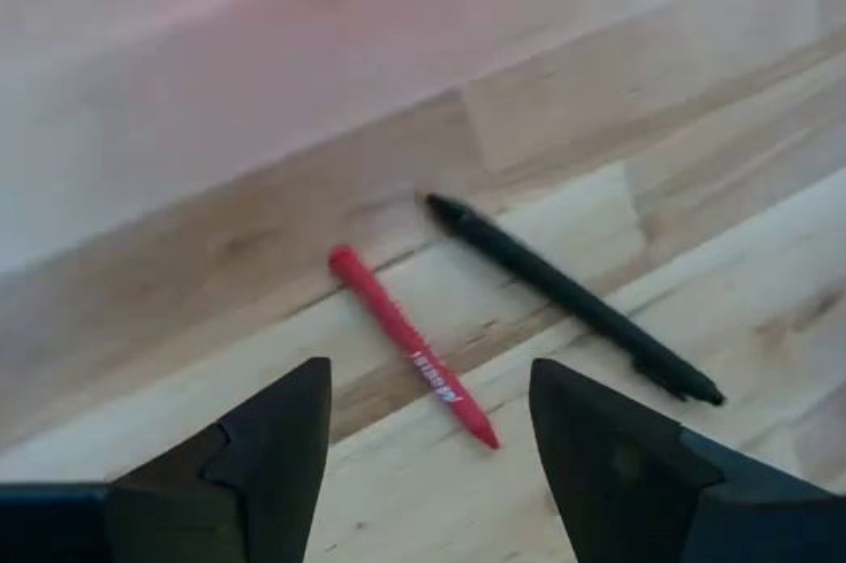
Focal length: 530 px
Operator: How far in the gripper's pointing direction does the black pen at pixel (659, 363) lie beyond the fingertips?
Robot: ~7.7 cm.
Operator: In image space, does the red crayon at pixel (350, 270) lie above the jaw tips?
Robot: Yes.
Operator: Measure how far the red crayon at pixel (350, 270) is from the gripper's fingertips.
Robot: ~6.1 cm.
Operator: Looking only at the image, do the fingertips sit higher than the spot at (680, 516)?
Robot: Yes.
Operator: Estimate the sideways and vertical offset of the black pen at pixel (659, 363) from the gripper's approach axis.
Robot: 8.9 cm to the right, 3.5 cm down.
